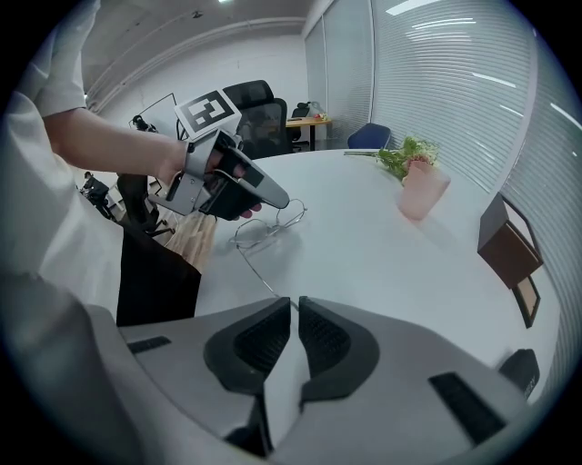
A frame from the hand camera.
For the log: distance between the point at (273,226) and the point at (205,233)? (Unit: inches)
roughly 57 inches

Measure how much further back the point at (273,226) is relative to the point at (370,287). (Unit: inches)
roughly 4 inches

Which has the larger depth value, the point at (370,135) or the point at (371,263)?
the point at (370,135)

